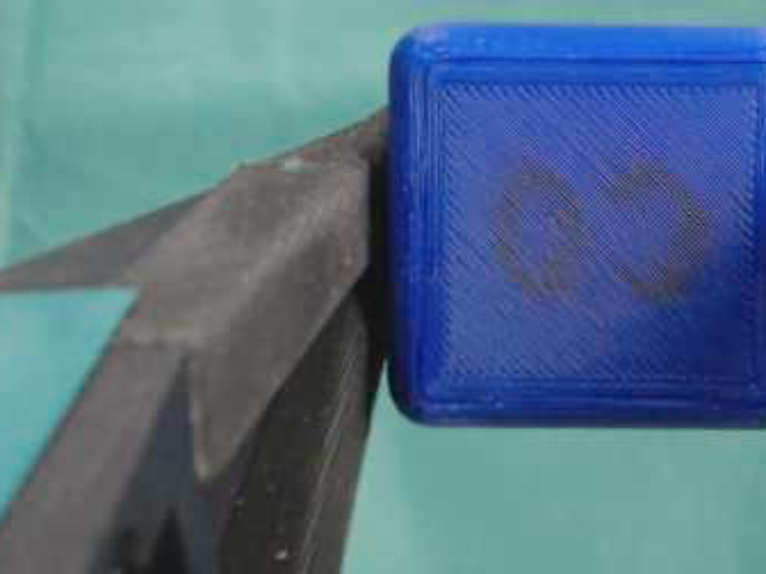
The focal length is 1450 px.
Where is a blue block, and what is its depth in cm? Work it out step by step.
Location: (602, 181)
Opposite edges: (600, 28), (600, 424)
Span in the image = 424 − 28 = 396 px
True span ≈ 3.9 cm
Depth = focal length × true span / span in the image = 1450 × 3.9 / 396 = 14.3 cm
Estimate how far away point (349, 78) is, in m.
0.436
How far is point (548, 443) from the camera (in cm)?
41.4
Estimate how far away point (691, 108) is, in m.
0.139
